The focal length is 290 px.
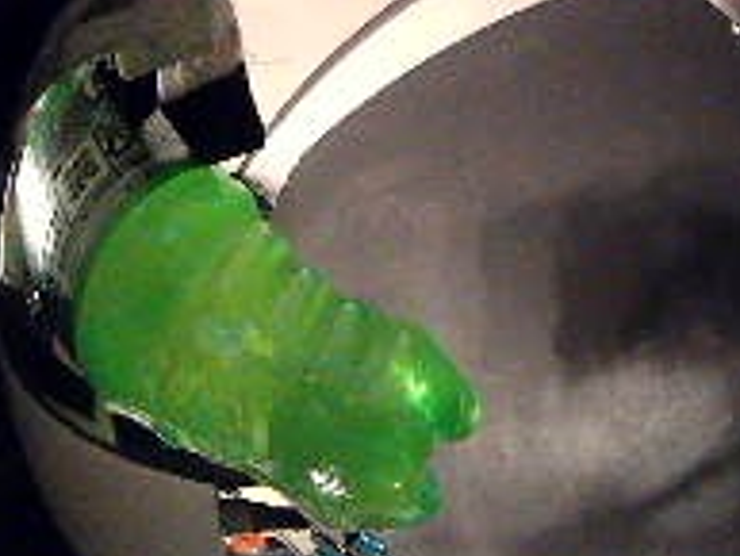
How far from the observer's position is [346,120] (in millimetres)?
785

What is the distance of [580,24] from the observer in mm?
256

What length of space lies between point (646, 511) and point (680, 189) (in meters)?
0.251

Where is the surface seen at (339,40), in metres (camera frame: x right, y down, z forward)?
(-0.134, -0.552, 0.604)

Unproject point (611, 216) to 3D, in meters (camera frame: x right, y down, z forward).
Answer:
(0.187, -0.051, 0.171)

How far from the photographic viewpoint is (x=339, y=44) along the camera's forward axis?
61.3 centimetres

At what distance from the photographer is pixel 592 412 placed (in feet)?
0.488

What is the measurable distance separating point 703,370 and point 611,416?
0.238 ft

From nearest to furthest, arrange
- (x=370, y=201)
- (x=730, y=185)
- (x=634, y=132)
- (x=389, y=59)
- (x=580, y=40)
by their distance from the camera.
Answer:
(x=730, y=185), (x=634, y=132), (x=580, y=40), (x=370, y=201), (x=389, y=59)

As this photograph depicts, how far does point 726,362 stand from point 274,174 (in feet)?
4.392

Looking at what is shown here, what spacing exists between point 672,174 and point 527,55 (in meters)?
0.322

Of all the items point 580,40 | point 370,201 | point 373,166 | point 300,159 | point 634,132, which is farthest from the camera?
point 300,159

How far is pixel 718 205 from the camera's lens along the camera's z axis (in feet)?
0.317

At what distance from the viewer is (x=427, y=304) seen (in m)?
0.309

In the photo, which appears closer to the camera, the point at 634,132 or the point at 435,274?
the point at 634,132

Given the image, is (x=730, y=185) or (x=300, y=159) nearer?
(x=730, y=185)

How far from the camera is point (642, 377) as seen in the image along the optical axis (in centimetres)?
12.6

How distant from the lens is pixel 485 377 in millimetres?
229

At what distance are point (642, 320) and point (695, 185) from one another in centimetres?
12.3

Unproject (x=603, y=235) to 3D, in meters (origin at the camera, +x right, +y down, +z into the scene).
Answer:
(0.178, -0.034, 0.172)

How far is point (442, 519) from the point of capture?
22.3 cm

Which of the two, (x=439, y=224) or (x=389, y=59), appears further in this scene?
(x=389, y=59)

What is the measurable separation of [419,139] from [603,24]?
1.118ft
